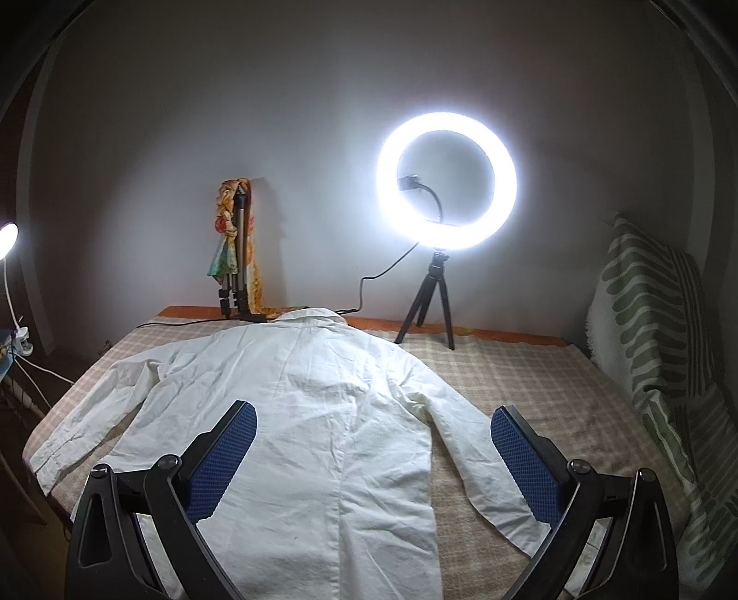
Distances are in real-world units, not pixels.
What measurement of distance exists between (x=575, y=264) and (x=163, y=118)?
1299mm

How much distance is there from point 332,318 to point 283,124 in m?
0.49

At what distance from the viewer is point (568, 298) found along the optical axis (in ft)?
2.40

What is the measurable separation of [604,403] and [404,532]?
0.52 m

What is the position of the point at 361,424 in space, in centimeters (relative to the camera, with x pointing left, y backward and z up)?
(1.0, -39.6, -16.2)

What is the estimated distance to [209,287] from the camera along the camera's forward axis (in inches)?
28.51

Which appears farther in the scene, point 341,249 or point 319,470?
point 341,249

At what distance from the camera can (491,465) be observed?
1.062ft

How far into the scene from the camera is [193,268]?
2.294ft

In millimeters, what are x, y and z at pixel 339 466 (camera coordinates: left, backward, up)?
(38, -331, -198)

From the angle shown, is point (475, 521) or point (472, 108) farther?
point (472, 108)

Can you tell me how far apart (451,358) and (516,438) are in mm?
522

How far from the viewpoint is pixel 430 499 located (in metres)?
0.29

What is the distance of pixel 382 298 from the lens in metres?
0.74

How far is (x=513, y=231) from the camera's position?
65.4 cm

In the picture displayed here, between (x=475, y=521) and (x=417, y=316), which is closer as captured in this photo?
(x=475, y=521)

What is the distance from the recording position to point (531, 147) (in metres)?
0.55

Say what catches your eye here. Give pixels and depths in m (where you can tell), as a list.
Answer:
- striped cushion (654, 323)
- tripod (437, 271): 0.625 m
